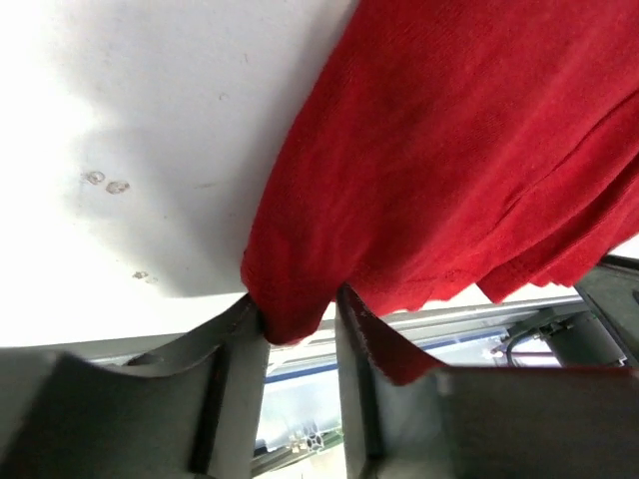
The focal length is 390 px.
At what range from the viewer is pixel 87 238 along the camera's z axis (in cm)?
9.7

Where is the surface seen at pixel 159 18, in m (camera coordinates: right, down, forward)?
(-0.025, -0.035, 0.061)

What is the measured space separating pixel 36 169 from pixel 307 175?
0.183 ft

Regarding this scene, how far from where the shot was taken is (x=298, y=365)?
0.255 metres

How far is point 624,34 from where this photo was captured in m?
0.092

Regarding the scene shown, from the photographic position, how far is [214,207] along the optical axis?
103mm

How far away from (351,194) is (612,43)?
0.237ft

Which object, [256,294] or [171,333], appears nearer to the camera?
[256,294]

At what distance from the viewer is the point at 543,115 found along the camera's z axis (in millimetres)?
108

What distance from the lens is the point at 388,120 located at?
90 millimetres

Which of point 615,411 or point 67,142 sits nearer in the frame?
point 615,411

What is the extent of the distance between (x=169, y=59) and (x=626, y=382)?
7.6 centimetres

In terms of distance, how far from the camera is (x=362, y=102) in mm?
84

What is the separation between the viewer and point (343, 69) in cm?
7.6

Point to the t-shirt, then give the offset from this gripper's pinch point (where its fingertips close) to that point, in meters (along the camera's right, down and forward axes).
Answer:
(449, 150), offset (0.041, -0.042, -0.046)

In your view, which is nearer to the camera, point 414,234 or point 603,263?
point 414,234

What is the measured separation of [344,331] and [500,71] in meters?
0.072

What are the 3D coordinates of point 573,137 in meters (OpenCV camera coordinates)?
(0.079, -0.032, 0.119)
